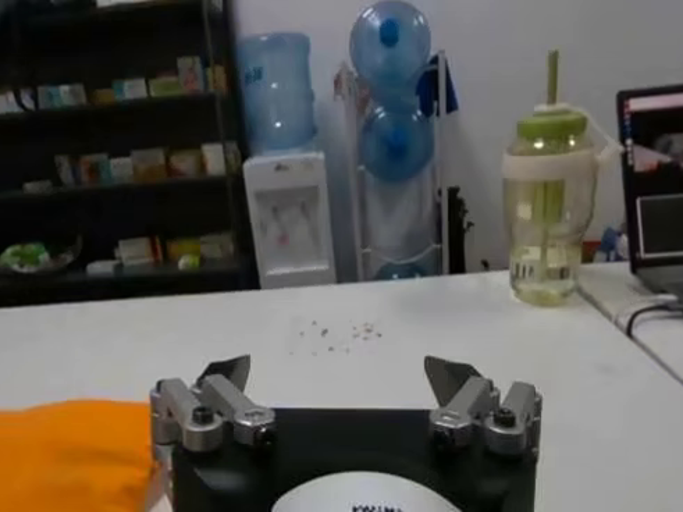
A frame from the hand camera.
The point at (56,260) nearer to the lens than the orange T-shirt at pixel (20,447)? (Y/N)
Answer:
N
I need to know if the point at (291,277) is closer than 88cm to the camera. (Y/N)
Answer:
N
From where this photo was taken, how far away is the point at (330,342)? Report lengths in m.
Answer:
~0.552m
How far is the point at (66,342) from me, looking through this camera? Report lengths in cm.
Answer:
~60.9cm
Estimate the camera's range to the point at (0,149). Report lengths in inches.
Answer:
~78.1in
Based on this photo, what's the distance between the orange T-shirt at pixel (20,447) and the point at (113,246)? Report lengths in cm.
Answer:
~187.4cm
